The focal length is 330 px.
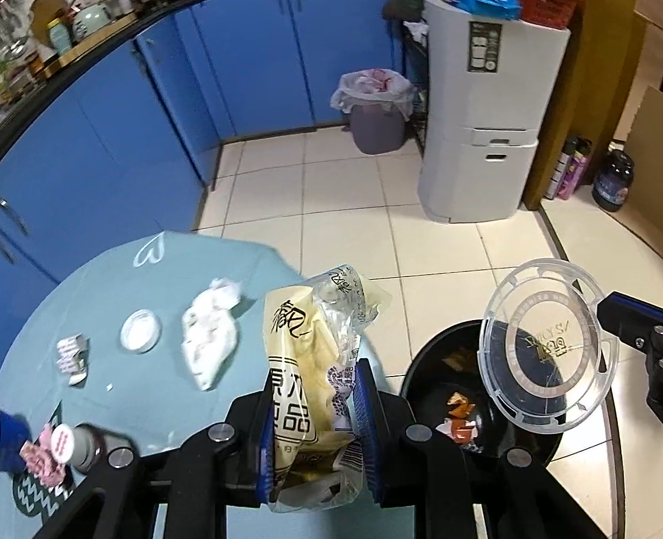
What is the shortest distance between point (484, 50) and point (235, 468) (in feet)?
2.75

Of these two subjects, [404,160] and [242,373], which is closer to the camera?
[242,373]

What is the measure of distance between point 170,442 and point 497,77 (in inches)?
35.89

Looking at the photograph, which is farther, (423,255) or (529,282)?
(423,255)

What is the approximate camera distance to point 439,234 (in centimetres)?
106.2

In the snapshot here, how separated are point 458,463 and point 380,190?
1.20 m

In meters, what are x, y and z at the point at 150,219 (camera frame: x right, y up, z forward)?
(-0.539, 0.158, 0.885)

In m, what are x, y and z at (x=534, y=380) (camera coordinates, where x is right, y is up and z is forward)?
(0.104, -0.054, 0.139)

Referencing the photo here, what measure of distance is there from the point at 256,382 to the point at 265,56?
1.34 meters

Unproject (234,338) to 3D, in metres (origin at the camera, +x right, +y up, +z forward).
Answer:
(-0.077, -0.054, 0.252)

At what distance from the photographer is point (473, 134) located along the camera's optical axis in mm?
792

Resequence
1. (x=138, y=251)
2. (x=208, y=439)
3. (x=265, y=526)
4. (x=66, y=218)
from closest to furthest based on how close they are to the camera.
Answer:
(x=208, y=439)
(x=265, y=526)
(x=138, y=251)
(x=66, y=218)

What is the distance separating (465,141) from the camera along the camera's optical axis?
818mm

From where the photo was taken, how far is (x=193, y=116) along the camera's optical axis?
1.18 metres

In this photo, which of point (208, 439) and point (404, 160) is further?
point (404, 160)

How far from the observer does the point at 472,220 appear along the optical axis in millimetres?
1073

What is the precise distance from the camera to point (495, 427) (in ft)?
1.61

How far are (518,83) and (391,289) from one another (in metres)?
0.69

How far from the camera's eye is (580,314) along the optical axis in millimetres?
145

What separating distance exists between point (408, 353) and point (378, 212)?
0.52m

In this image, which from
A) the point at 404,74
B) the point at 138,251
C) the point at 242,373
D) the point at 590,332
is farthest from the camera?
the point at 404,74

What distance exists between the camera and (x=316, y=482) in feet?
0.29

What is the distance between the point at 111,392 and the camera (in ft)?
0.80
